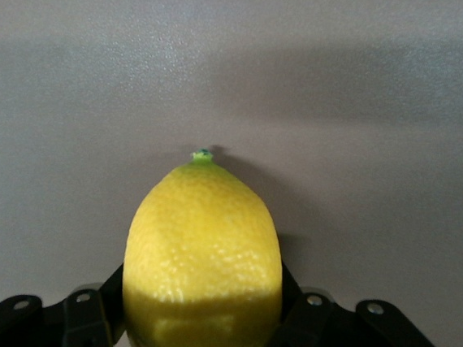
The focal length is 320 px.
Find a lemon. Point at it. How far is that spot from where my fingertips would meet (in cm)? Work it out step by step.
Where the fingertips would meet: at (206, 274), depth: about 16.4 cm
Lemon: at (202, 274), depth: about 10.0 cm
Forward = object depth - fingertip depth = 10.0 - 16.4 = -6.4 cm
Right of the fingertips: about 0.3 cm
Down from the fingertips: about -2.5 cm
Total distance = sqrt(forward^2 + right^2 + down^2) = sqrt((-6.4)^2 + 0.3^2 + (-2.5)^2) = 6.9 cm
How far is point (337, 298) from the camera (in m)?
0.160
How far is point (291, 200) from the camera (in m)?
0.150
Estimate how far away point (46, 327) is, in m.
0.103
